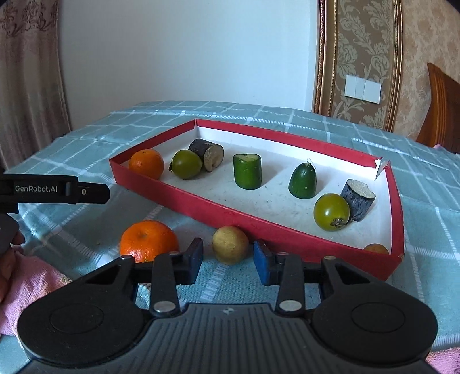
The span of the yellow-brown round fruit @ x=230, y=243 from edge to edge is 2.5 centimeters.
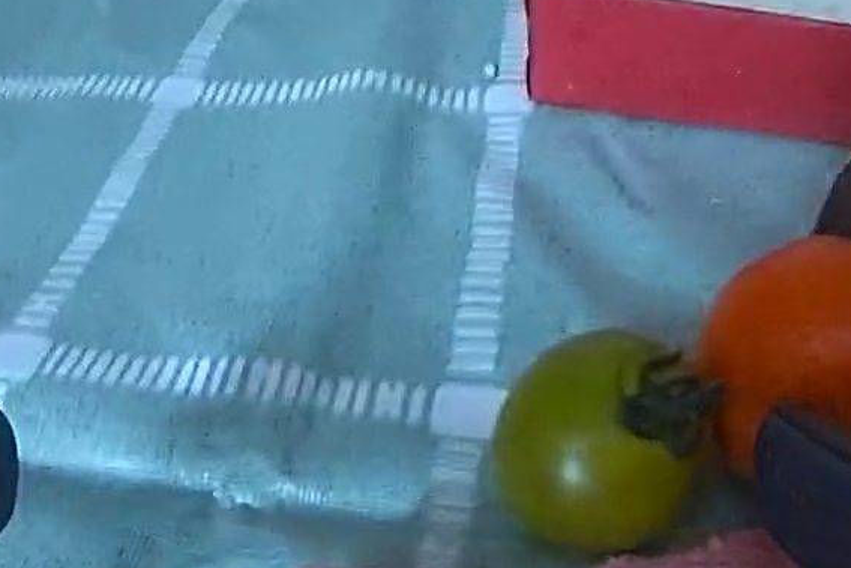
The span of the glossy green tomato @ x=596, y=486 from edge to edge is 2.9 centimeters.
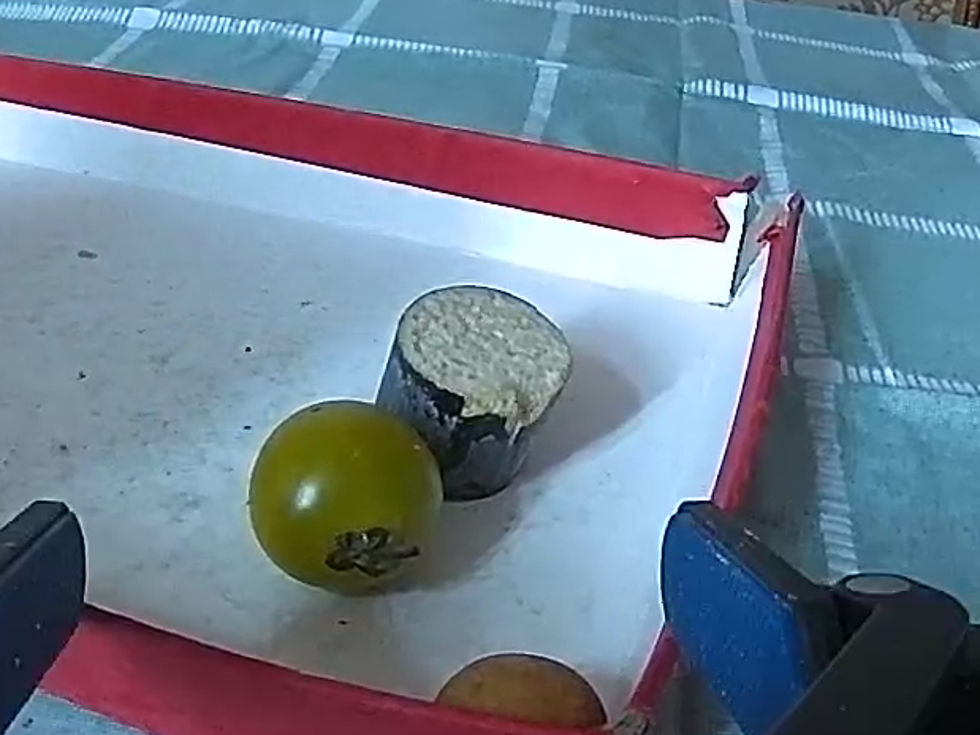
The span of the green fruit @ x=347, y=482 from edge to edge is 3.4 centimeters.
